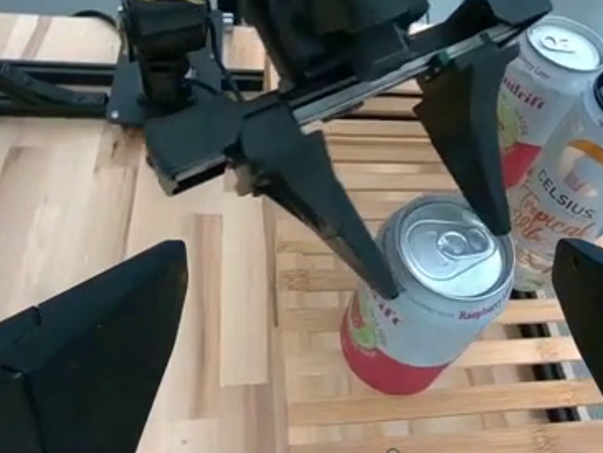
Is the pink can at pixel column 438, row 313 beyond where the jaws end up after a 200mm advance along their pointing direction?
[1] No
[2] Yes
[1]
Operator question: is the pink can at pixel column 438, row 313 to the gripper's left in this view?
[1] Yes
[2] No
[2]
